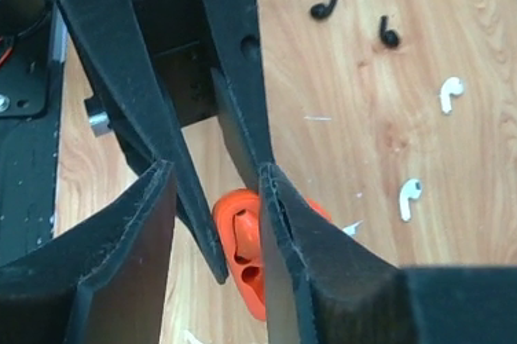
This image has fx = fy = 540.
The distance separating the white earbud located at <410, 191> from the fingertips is 0.303 m.
